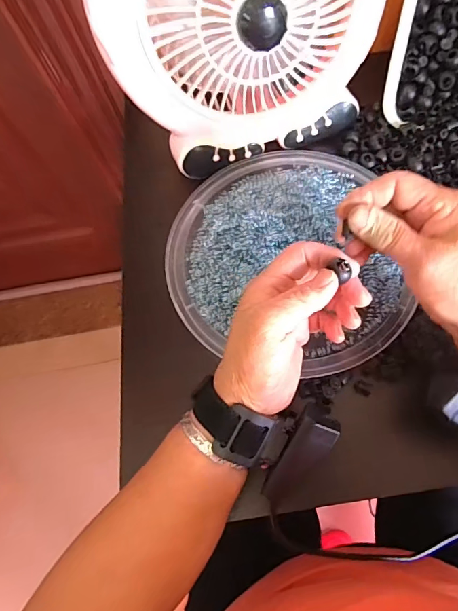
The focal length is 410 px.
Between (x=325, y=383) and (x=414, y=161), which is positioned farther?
(x=414, y=161)

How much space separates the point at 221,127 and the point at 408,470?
0.43 meters

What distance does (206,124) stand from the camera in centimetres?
39.6

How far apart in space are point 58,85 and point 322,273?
44.0 centimetres

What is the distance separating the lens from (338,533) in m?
0.97

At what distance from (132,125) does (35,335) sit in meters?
0.98

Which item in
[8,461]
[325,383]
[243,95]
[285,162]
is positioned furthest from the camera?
[8,461]

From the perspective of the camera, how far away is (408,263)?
24.2 cm

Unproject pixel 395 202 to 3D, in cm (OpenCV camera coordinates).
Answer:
(11.2, -6.8, 25.8)

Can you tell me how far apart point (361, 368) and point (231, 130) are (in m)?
0.26

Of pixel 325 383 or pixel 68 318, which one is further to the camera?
pixel 68 318

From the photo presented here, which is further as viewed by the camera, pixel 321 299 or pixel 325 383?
pixel 325 383

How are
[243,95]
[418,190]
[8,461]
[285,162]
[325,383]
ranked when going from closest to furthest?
[418,190]
[325,383]
[243,95]
[285,162]
[8,461]

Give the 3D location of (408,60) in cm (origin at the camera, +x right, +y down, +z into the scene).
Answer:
(18.2, -24.3, 38.7)

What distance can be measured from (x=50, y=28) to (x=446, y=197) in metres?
0.45

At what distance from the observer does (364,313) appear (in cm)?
35.5

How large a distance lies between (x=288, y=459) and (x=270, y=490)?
2.9 cm

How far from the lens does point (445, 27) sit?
37.7cm

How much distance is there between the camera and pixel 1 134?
2.658 feet

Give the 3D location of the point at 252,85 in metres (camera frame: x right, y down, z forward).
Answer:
(0.025, -0.198, 0.374)

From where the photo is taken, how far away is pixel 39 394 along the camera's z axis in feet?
4.36

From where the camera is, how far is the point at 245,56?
1.142 feet

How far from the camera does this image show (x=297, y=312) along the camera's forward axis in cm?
25.0
